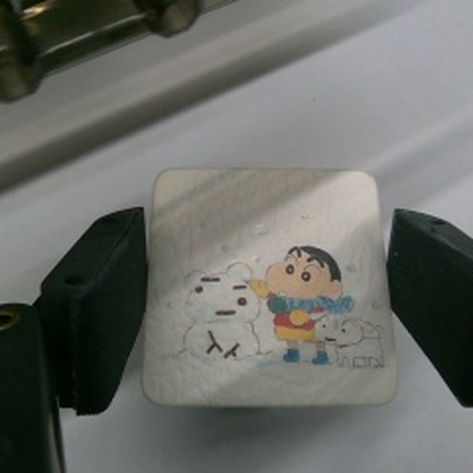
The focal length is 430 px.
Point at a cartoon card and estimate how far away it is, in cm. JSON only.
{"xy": [267, 318], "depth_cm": 9.1}
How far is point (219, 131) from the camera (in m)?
0.147
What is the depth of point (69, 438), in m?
0.113
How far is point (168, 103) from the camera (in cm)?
15.0
